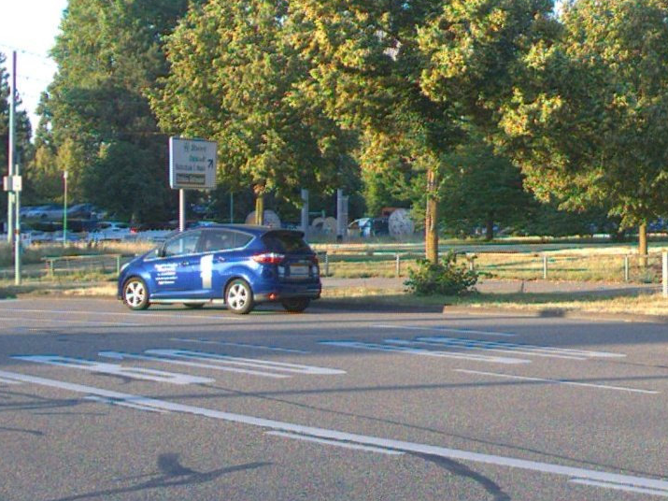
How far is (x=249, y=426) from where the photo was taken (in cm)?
1188

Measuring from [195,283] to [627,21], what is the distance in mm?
14679

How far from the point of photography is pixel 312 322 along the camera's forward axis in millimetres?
25349

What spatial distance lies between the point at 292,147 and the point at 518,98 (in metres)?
14.6

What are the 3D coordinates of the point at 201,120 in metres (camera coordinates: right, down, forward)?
(-3.83, -3.63, 44.74)

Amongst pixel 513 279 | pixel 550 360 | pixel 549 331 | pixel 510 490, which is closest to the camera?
pixel 510 490

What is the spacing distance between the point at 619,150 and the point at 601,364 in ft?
66.5

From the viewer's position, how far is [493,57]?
104 ft

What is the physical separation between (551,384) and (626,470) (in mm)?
5349

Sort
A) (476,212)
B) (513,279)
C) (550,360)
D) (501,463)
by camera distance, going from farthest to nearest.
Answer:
1. (476,212)
2. (513,279)
3. (550,360)
4. (501,463)

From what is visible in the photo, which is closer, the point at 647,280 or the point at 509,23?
the point at 509,23

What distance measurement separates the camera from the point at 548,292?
33.6 m

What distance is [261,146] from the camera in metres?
44.3

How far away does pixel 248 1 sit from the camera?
145 feet

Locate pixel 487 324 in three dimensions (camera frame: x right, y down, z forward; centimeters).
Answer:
(255, 118, 2505)

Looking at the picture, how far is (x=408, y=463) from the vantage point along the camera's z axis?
10134mm

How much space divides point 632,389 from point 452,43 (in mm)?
17363

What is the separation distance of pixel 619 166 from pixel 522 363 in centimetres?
1966

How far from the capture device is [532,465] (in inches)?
389

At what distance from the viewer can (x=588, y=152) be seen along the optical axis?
1269 inches

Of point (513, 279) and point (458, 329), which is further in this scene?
point (513, 279)

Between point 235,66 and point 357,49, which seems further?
point 235,66

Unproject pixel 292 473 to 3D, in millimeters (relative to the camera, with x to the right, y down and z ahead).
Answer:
(-249, 1319, 9534)
